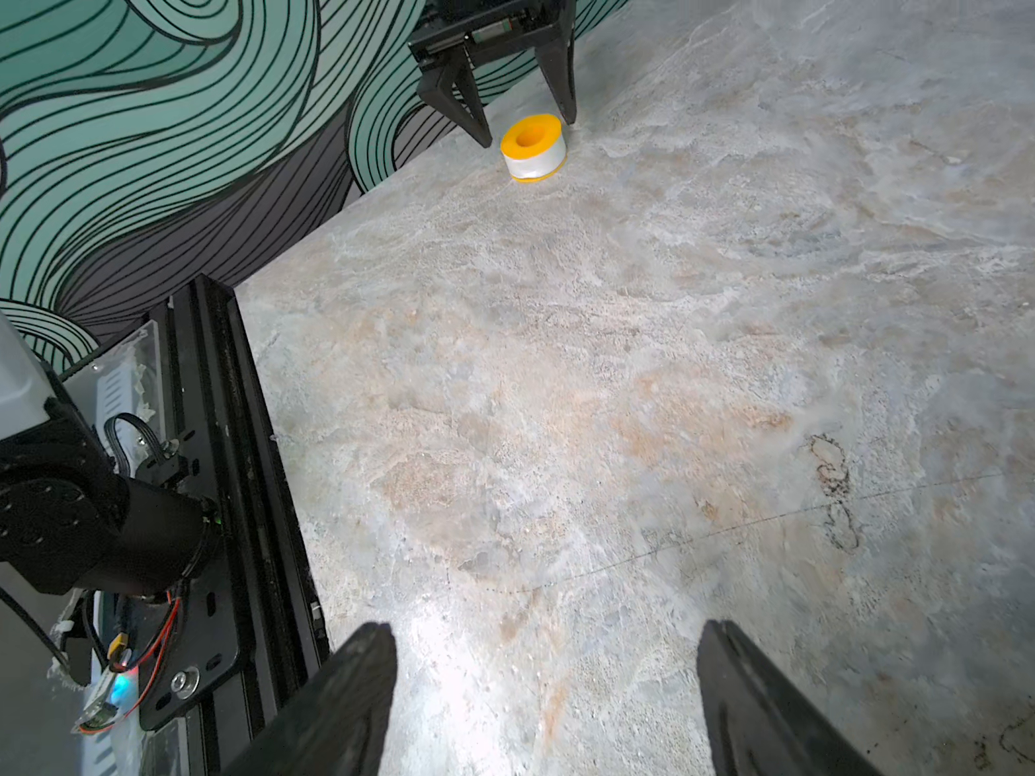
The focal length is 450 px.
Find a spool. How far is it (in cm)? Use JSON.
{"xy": [534, 150], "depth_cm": 39.2}
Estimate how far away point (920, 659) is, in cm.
18.9
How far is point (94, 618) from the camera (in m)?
0.30
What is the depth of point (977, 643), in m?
0.19
